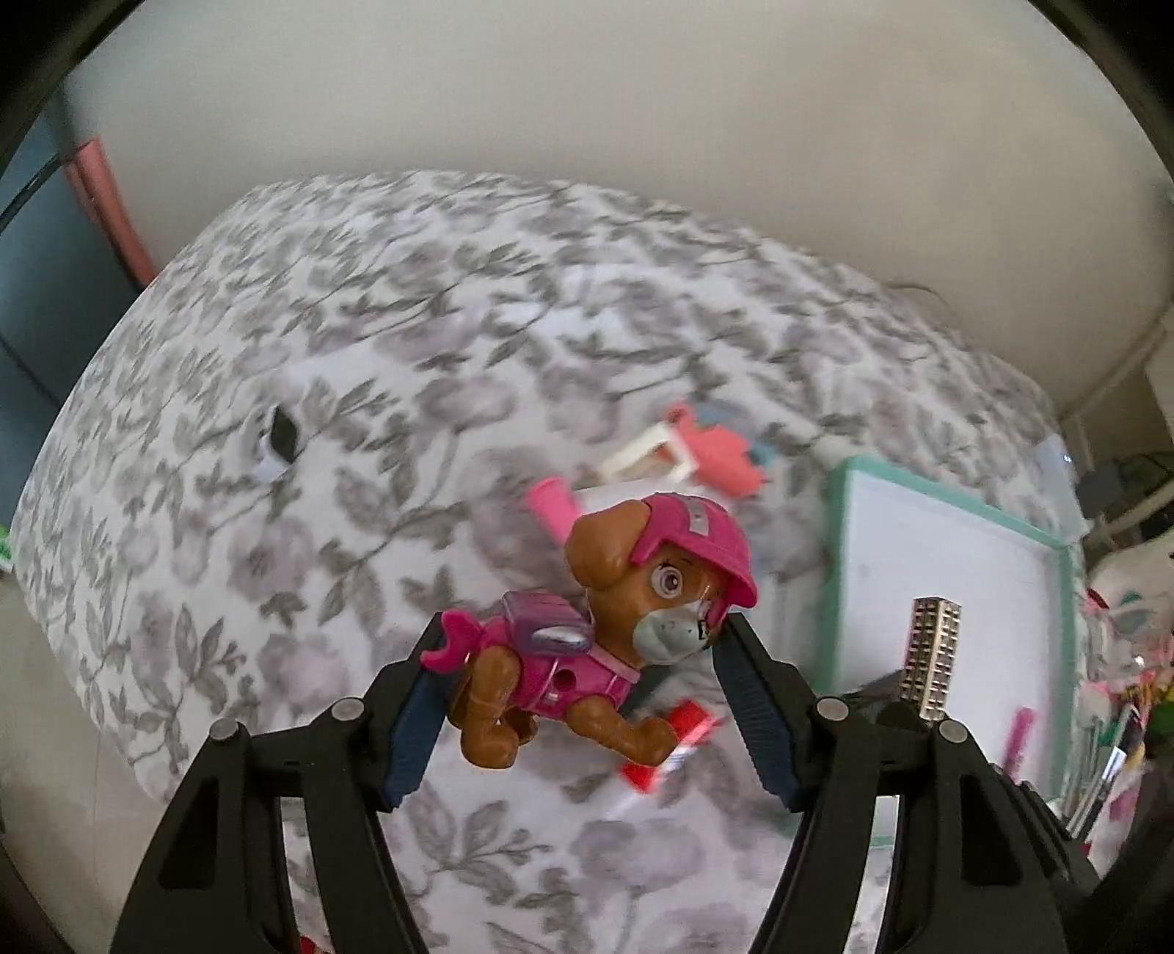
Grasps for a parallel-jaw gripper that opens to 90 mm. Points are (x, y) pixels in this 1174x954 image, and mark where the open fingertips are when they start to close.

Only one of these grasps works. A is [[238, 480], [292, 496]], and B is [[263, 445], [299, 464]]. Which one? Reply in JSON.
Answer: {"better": "B", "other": "slips"}

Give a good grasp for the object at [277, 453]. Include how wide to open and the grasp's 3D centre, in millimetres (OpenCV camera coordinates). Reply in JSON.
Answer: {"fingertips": [[252, 497], [308, 410]], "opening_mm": 72, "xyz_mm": [-206, -35, 253]}

